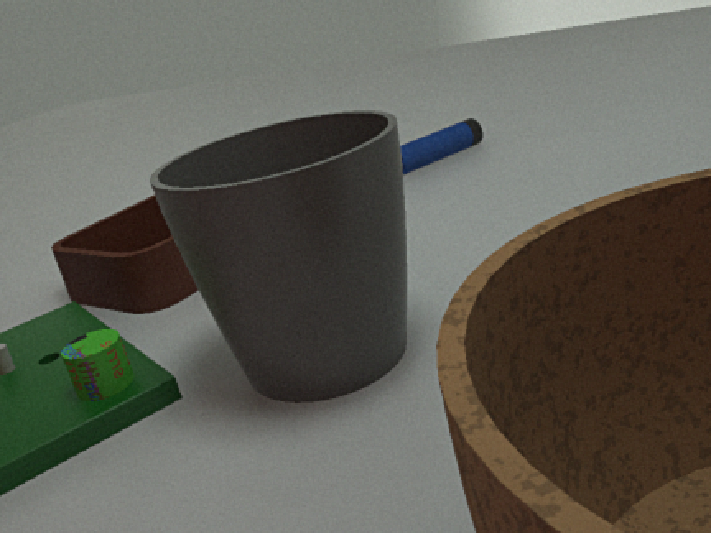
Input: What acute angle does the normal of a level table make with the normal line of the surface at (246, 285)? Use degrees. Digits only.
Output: 82
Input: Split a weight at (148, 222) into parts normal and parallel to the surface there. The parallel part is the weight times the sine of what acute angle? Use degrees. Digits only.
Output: 90
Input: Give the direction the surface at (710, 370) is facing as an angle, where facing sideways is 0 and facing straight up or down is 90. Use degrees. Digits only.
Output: 13
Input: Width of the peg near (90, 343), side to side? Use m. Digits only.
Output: 0.02
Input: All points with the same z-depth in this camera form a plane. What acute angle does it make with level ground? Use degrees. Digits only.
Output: 68
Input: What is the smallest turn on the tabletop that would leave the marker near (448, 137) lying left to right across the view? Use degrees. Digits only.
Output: 35
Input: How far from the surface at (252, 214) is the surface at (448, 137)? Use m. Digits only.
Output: 0.28
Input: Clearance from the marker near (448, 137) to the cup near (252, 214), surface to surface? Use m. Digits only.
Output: 0.16
